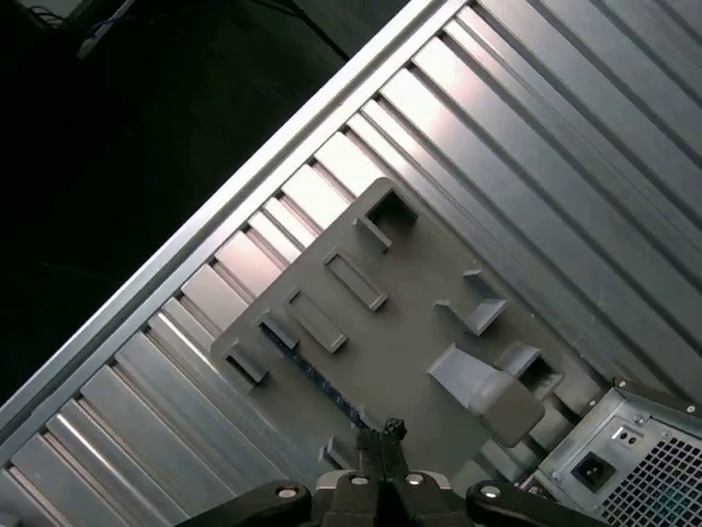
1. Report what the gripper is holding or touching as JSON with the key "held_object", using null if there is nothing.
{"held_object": "long, thin dark strip"}
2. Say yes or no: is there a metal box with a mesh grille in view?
Yes
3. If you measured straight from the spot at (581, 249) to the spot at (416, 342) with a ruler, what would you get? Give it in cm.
About 16.3 centimetres.
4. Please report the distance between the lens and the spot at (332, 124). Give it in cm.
About 37.1 centimetres.
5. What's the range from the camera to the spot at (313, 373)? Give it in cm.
About 34.5 centimetres.
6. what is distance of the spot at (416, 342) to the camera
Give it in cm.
About 35.8 centimetres.
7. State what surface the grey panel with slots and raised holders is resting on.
A ridged metal surface
